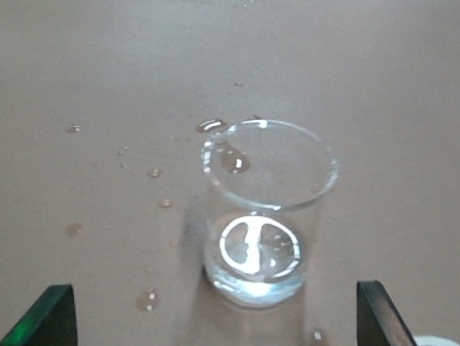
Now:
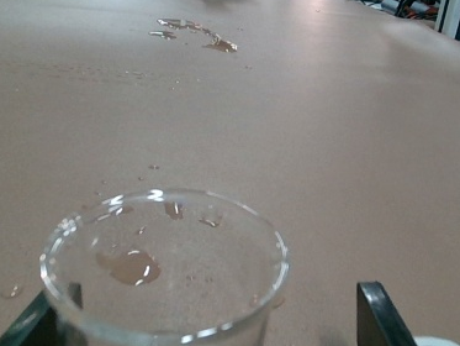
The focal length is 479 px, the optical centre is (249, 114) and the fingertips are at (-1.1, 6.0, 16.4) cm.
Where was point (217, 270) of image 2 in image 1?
[290, 169]
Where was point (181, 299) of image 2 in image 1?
[266, 185]
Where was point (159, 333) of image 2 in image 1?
[256, 202]
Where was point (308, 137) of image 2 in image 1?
[366, 59]
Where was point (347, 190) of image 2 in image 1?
[394, 110]
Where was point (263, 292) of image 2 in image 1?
[321, 186]
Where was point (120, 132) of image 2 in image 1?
[209, 52]
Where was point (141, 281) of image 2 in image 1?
[237, 170]
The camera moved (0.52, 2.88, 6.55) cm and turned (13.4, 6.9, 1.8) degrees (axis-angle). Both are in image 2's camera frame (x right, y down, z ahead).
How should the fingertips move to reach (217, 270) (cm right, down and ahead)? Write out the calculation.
Same point in image 1: (290, 169)
Lens distortion: small
Corrected for the turn = (290, 169) rotated by (-13.4, -6.9, -1.8) degrees = (236, 287)
Shift in x = 236 − 217 = 19 px
Pixels from centre = 236 − 249 = -13 px
Depth = (focal length × move right − pixels from centre × move ahead) / shift = (479 × 0.52 − (-13) × 6.55) / 19 = (249.08 − (-85.15)) / 19 = 334.23 / 19 = 17.6 cm
Right of the camera = (x − centre x) × depth / focal length = (217 − 249) × 17.6 / 479 = -1.2 cm
Down from the camera = (y − centre y) × depth / focal length = (270 − 114) × 17.6 / 479 = 5.7 cm
Offset = (right, down, depth) − fingertips = (-1.2, 5.7, 17.6) − (-1.1, 6.0, 16.4) = (-0.1, -0.3, 1.2) cm
Between the fingers? maybe
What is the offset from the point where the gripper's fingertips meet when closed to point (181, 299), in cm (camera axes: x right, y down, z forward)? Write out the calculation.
Same point in image 1: (266, 185)
Lens distortion: small
Corrected for the turn = (266, 185) rotated by (-13.4, -6.9, -1.8) degrees = (211, 307)
Shift in x = 211 − 181 = 30 px
Pixels from centre = 211 − 249 = -38 px
Depth = (focal length × move right − pixels from centre × move ahead) / shift = (479 × 0.52 − (-38) × 6.55) / 30 = (249.08 − (-248.9)) / 30 = 497.98 / 30 = 16.6 cm
Right of the camera = (x − centre x) × depth / focal length = (181 − 249) × 16.6 / 479 = -2.4 cm
Down from the camera = (y − centre y) × depth / focal length = (299 − 114) × 16.6 / 479 = 6.4 cm
Offset = (right, down, depth) − fingertips = (-2.4, 6.4, 16.6) − (-1.1, 6.0, 16.4) = (-1.3, 0.4, 0.2) cm
Between the fingers? yes
